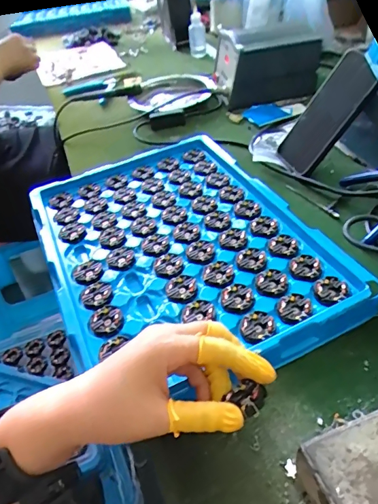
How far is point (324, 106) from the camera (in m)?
0.526
